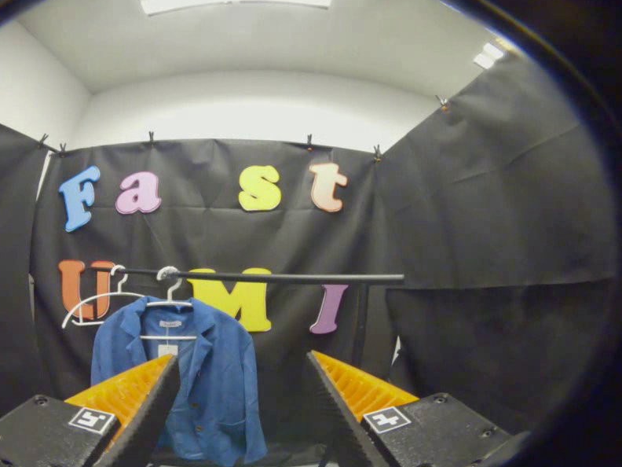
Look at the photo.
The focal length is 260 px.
[INFO] depth of the surface at (162,222): 94 cm
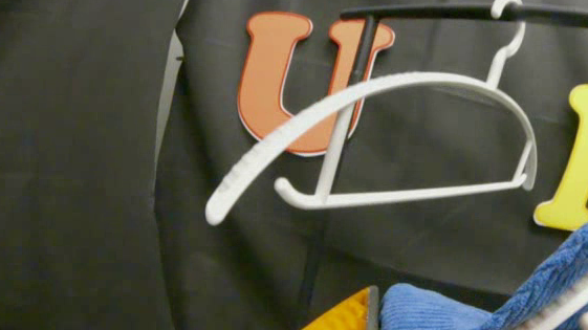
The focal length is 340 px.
[INFO] depth of the surface at (329,44): 56 cm
